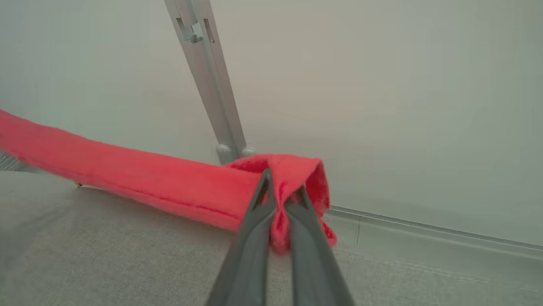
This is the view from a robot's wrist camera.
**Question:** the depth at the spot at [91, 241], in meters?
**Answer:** 0.277 m

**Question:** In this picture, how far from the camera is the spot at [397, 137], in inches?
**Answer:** 15.2 in

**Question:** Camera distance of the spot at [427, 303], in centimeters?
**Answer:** 21.5 cm

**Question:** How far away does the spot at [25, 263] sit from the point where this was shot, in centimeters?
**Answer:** 25.5 cm

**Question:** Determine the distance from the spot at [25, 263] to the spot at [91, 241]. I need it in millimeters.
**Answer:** 71 mm

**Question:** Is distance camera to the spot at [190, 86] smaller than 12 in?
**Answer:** no

